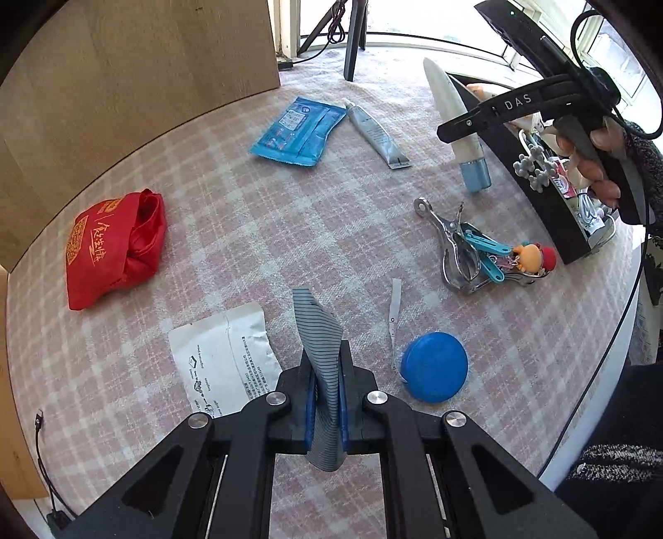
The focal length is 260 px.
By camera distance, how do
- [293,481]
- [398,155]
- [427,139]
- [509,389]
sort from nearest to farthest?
1. [293,481]
2. [509,389]
3. [398,155]
4. [427,139]

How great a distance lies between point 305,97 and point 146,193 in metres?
0.225

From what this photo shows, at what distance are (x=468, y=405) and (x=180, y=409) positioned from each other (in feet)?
0.703

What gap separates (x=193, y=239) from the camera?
0.189 metres

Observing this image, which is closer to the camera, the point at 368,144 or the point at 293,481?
the point at 293,481

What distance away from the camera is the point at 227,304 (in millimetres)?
173

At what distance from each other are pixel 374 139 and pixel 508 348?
23.6 cm

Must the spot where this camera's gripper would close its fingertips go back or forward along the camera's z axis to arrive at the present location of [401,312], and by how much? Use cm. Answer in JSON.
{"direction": "forward", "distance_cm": 4.8}

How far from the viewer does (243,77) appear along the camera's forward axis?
0.234m

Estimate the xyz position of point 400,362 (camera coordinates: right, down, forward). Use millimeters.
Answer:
(50, 57, 166)

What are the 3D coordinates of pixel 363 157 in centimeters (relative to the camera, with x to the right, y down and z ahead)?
(3.5, -12.1, 22.7)

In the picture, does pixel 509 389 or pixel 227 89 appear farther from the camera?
pixel 227 89

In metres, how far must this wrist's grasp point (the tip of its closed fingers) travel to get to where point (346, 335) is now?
0.042

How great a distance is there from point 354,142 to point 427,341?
204 millimetres

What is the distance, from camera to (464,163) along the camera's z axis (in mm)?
198

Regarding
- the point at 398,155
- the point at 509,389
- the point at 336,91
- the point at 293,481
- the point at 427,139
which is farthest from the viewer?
the point at 336,91

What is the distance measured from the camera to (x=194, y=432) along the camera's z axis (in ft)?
0.182

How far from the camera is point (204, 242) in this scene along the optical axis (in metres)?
0.189

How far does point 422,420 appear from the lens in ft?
0.223

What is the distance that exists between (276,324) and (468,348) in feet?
0.479

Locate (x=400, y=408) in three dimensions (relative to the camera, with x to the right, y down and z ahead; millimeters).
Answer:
(22, 39, 69)

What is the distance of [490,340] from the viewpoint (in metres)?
0.174

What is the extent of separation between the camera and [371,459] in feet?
0.465

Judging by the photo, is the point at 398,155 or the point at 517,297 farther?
the point at 398,155

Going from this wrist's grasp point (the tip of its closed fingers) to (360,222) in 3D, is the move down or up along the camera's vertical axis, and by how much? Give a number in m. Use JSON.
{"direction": "up", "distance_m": 0.083}

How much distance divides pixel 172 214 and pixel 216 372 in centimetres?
14.8

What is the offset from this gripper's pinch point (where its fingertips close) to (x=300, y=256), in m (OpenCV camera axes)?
(-0.020, -0.053, 0.058)
